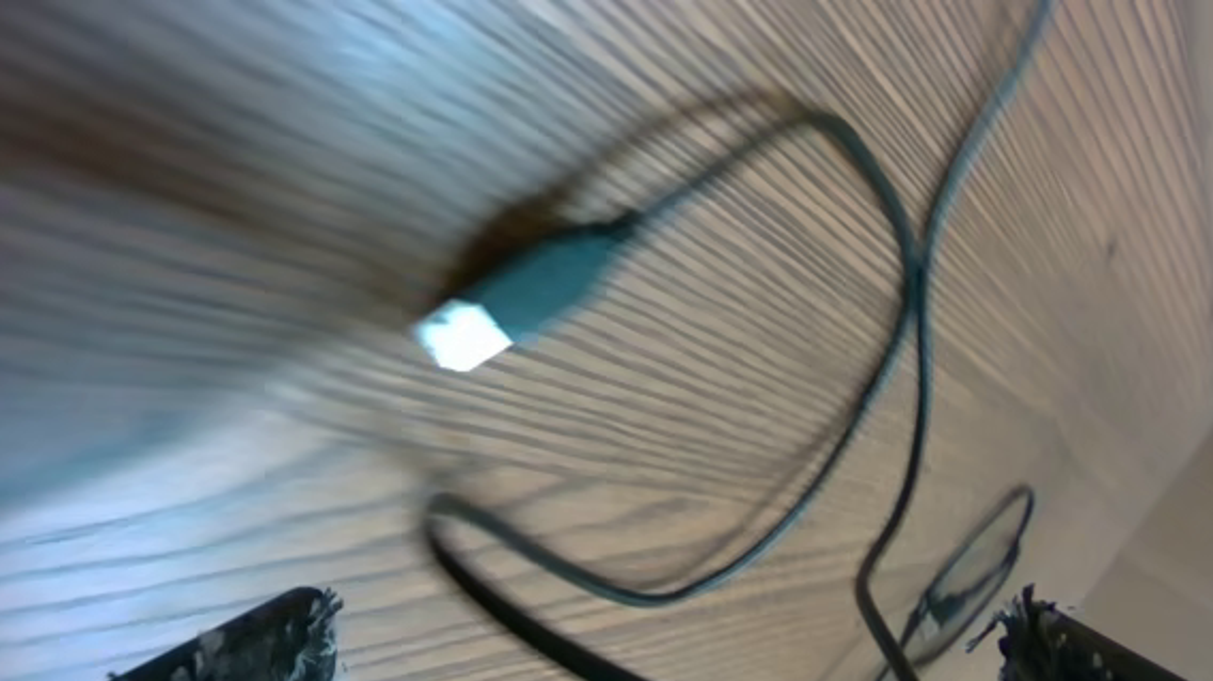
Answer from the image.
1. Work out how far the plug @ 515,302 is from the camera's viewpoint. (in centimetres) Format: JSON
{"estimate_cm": 13.9}
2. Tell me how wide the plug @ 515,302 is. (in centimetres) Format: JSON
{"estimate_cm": 1.6}
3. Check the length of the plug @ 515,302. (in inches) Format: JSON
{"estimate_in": 2.2}
